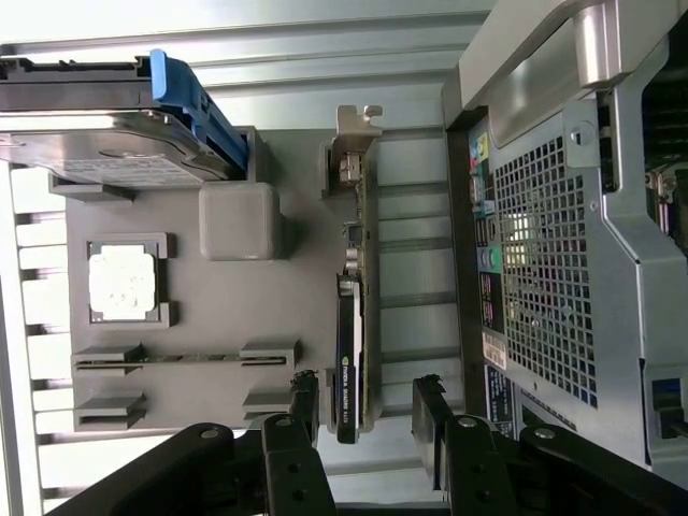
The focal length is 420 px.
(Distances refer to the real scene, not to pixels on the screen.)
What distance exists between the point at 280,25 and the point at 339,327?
0.730 ft

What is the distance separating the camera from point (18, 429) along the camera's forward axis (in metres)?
0.306

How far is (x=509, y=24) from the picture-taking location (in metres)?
0.180

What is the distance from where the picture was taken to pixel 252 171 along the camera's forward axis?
0.258 meters

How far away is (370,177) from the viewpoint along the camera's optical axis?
299 millimetres

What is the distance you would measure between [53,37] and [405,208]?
0.282 meters

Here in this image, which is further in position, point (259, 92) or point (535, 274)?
point (259, 92)

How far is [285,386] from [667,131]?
0.316 metres

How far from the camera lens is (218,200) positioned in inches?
6.18

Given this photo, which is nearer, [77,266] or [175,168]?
[175,168]

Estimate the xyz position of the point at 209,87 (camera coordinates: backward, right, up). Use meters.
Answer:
(-0.303, -0.096, 0.126)

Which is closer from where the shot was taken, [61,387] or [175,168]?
[175,168]

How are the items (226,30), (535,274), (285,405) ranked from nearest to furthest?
(535,274)
(285,405)
(226,30)

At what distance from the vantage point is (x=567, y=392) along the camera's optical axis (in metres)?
0.186

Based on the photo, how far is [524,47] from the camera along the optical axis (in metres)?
0.173

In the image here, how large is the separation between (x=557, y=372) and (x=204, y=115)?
0.630 ft

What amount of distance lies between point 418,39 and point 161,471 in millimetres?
311

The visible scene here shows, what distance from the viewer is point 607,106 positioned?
15.3 cm

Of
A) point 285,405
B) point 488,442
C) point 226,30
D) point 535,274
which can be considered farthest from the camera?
point 226,30

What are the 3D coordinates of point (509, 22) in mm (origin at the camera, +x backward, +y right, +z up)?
(-180, 71, 104)

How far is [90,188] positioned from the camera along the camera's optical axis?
25.6cm

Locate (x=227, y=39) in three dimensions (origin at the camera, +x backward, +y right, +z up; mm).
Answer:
(-301, -83, 161)

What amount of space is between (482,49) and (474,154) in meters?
0.074
